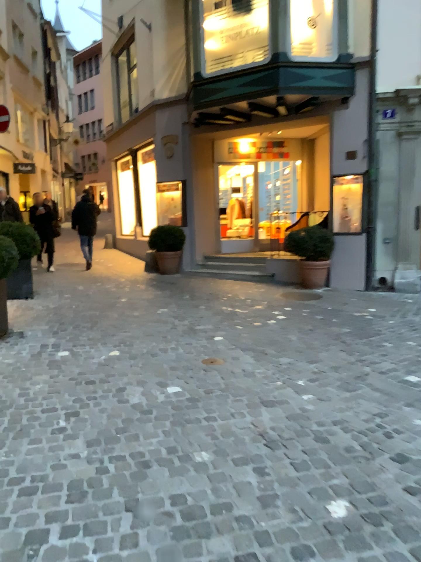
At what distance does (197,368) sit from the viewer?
3879 mm

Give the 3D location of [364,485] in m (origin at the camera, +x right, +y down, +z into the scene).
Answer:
(0.73, 1.00, 2.22)

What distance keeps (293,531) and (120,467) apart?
926 millimetres

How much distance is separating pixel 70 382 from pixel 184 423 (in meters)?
1.14

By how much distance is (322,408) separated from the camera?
3084 millimetres

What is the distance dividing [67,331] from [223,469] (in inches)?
122

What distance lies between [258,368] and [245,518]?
1.94m

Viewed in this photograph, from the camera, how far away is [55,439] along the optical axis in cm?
266

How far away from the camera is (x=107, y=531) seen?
1903mm

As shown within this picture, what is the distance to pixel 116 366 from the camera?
3.90 metres

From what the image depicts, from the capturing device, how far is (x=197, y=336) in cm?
489

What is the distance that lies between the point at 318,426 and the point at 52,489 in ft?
5.04

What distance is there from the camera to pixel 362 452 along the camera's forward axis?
2521 mm

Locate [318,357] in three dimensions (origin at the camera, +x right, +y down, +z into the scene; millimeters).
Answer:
(963, 737, 4156)

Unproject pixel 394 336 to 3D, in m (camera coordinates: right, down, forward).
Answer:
(1.89, 0.62, 4.79)

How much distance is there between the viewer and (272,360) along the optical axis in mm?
4113

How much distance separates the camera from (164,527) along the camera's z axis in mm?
1932
